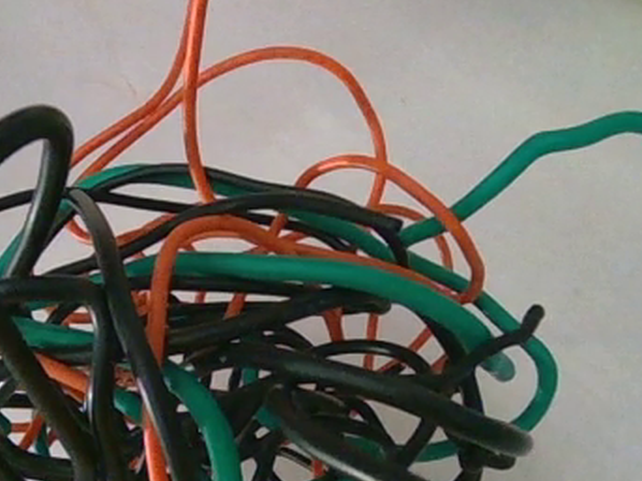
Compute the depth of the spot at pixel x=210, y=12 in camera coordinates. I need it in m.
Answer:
0.206 m
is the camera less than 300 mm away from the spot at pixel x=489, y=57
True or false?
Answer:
true
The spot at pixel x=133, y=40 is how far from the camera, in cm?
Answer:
20.9 cm
